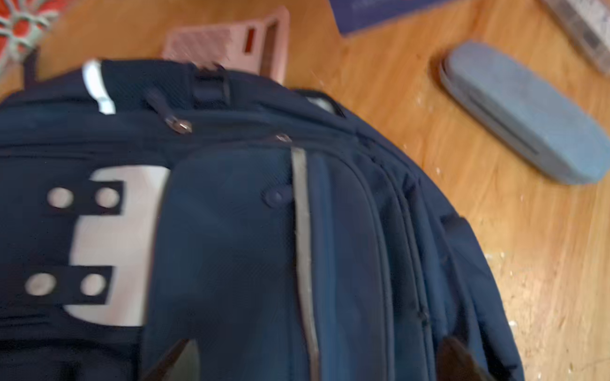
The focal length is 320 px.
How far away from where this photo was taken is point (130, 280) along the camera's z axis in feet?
0.769

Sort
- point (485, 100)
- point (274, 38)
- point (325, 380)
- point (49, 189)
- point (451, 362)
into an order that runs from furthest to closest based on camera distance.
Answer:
point (274, 38)
point (485, 100)
point (49, 189)
point (325, 380)
point (451, 362)

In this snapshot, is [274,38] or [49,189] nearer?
[49,189]

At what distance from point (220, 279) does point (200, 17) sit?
29.7 centimetres

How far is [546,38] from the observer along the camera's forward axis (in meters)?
0.321

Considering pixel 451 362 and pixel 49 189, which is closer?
pixel 451 362

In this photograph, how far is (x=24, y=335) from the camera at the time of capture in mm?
228

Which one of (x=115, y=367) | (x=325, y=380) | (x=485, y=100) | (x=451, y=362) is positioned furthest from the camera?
(x=485, y=100)

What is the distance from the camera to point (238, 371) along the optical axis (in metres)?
0.205

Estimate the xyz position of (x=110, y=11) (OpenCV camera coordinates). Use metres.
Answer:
(-0.236, -0.204, 0.382)

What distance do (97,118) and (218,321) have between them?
18.6 centimetres

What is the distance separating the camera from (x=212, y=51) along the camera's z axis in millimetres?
325

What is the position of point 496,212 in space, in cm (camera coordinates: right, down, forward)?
(16.9, 1.8, 27.4)

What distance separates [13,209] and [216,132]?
159 mm

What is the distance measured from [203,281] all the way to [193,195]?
5.8 centimetres

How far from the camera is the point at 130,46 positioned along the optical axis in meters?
0.363

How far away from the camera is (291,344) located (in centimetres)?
20.2

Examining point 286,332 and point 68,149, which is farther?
point 68,149

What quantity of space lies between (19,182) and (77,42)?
205 mm

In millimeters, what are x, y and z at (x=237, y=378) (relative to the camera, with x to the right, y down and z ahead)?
(-42, 109, 204)

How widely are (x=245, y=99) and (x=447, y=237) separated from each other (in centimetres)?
18.3

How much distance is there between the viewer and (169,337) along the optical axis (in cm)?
21.5

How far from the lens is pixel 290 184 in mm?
223
